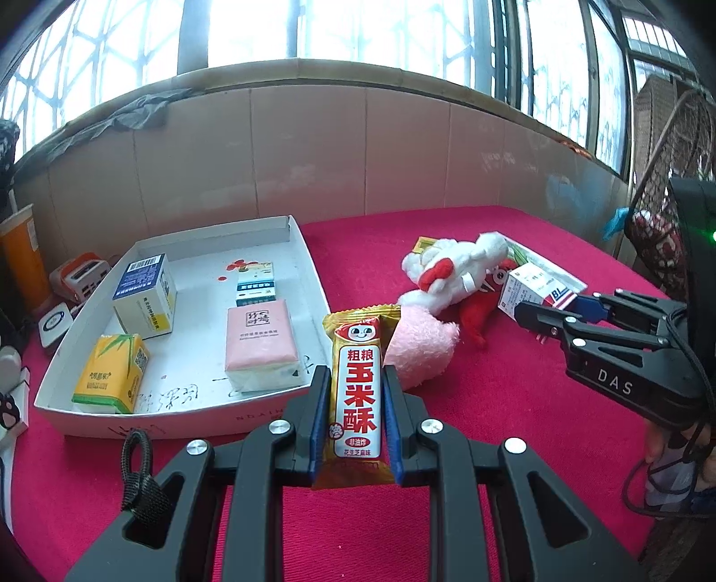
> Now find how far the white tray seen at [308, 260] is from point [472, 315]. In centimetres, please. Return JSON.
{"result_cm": 16.1}
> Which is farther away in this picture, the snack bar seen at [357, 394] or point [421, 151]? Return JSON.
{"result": "point [421, 151]"}
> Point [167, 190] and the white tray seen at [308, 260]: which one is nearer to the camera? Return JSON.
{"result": "white tray seen at [308, 260]"}
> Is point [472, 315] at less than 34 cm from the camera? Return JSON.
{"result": true}
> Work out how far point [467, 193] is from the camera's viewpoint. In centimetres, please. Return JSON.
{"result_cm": 58.4}
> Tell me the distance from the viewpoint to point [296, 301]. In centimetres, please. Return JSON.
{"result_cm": 27.0}
